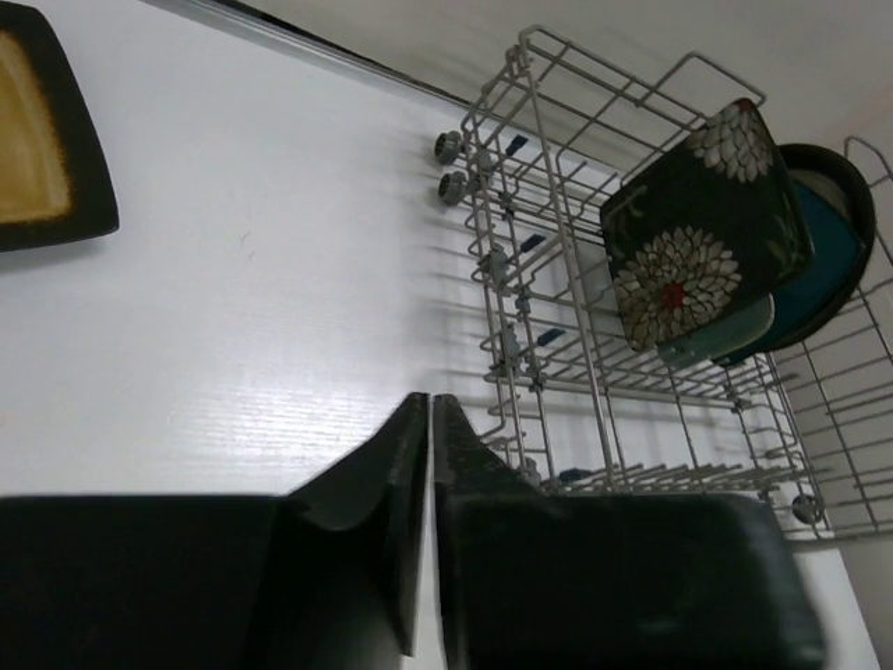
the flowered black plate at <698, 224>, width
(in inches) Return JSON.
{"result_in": 7.6}
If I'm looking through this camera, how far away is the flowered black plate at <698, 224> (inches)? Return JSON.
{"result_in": 20.4}
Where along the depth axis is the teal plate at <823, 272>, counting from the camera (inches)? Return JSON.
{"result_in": 19.7}
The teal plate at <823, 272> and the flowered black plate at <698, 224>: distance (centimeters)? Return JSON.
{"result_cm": 12.1}
